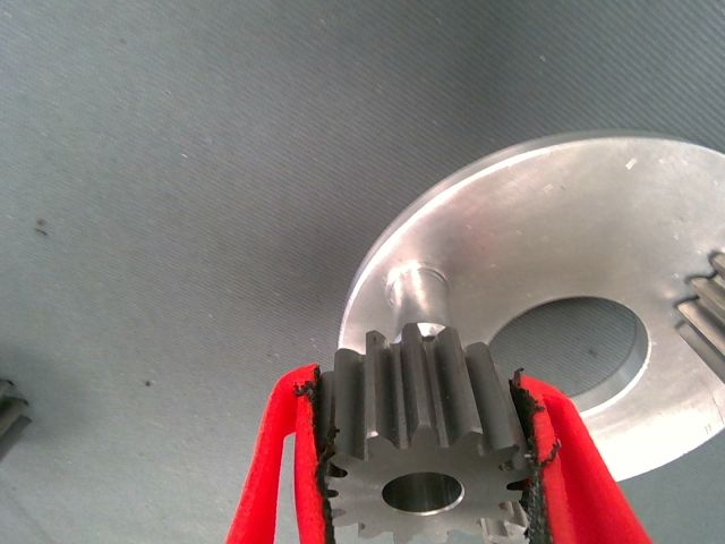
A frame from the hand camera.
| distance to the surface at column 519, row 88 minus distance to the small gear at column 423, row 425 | 29 mm |
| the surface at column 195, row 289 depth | 130 mm |
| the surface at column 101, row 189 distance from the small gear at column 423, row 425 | 100 mm |
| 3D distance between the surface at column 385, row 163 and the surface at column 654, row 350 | 100 mm |
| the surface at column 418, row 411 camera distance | 74 mm |
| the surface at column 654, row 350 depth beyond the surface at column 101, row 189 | 20 mm |
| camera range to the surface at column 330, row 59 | 98 mm |
